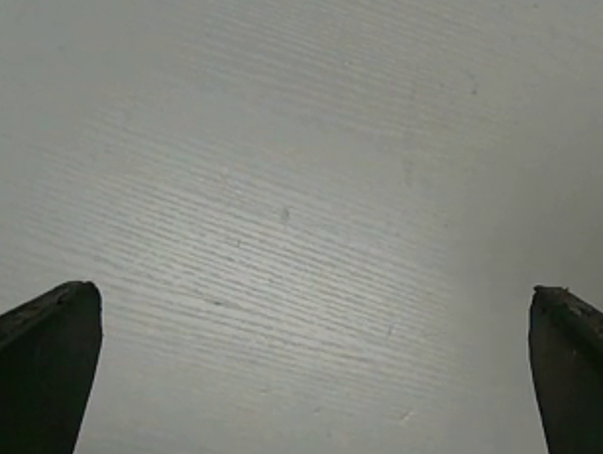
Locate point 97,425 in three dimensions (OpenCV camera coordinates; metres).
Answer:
(-0.083, 0.081, 0.321)

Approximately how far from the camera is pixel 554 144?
394 mm

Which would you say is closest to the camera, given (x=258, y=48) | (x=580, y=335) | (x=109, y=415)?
(x=580, y=335)

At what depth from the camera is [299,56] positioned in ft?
1.235

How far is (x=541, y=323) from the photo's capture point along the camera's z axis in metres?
0.140

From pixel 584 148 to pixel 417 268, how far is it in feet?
0.382

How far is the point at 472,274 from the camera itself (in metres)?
0.368

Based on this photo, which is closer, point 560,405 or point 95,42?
point 560,405

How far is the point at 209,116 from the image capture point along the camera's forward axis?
360mm

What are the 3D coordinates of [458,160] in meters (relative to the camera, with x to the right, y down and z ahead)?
(0.078, -0.033, 0.381)

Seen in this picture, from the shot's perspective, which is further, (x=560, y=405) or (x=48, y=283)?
(x=48, y=283)

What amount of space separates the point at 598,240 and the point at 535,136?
62mm

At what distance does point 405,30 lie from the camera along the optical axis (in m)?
0.391

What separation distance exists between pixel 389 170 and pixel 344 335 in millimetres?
83

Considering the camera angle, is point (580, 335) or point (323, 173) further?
point (323, 173)

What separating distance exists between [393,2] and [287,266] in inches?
5.88

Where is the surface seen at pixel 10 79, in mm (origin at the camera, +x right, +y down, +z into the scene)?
(-128, -65, 346)

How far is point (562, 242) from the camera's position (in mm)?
382

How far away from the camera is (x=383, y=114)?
37.8 centimetres

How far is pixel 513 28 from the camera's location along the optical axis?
0.405 m

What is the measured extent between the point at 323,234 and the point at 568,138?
144 mm

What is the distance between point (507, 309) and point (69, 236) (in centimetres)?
20.4

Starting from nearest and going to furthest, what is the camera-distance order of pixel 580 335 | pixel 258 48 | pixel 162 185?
pixel 580 335, pixel 162 185, pixel 258 48
